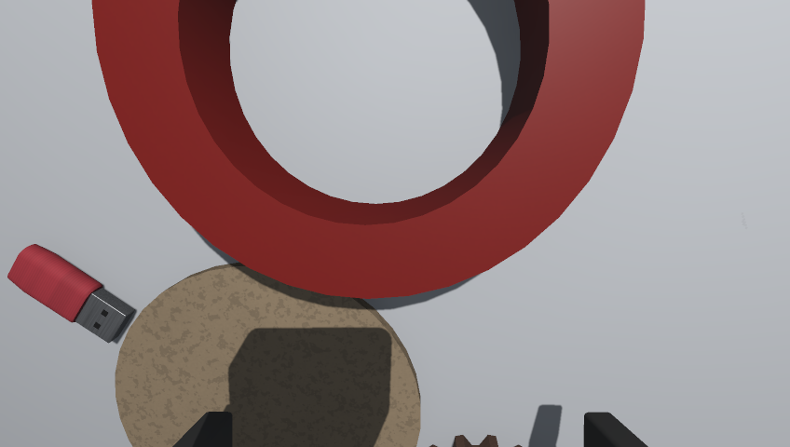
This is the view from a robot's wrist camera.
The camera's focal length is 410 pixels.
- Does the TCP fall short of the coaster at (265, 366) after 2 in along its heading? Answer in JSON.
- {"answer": false}
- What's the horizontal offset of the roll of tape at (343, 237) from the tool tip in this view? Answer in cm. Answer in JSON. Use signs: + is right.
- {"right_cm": -1.5}
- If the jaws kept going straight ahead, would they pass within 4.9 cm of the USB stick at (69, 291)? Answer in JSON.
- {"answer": false}
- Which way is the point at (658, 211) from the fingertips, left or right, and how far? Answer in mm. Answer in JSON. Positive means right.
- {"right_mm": 69}
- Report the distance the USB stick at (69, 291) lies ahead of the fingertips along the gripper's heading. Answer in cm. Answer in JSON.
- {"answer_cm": 1.9}
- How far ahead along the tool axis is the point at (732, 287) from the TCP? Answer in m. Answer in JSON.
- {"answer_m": 0.014}
